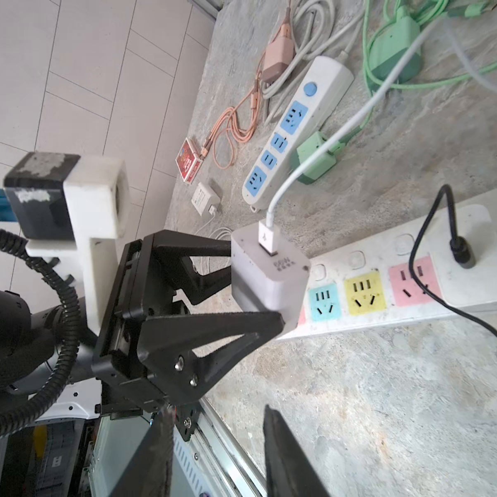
> How far am I from the teal socket at column 324, row 301, measured at the fingertips?
23.2cm
> Check whether the end effector's approach axis comes within 1cm of the white plug at column 268, row 280.
no
> What left/right and up/down correction puts the strip at column 489, row 265 dead ahead of the jaws?
right 15.1cm, up 1.7cm
> Question for the scene: gripper goes 4.6cm ahead in its facing direction — is the strip at column 489, row 265 still beyond it?
yes
> If the hand keeps moving straight where it points, how far until the fingertips are level with the white plug at column 268, row 280?
7.3cm
